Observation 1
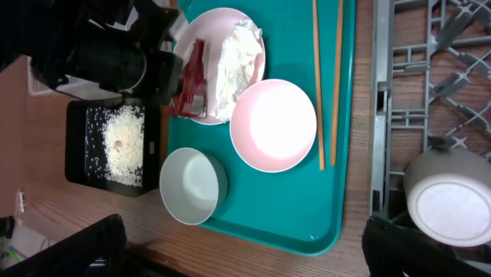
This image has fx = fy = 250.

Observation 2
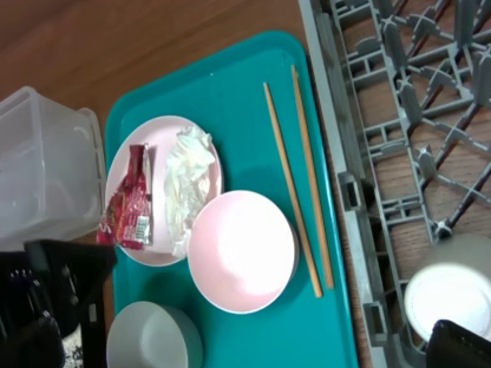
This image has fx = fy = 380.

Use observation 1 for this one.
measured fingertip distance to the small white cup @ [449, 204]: 17.9 centimeters
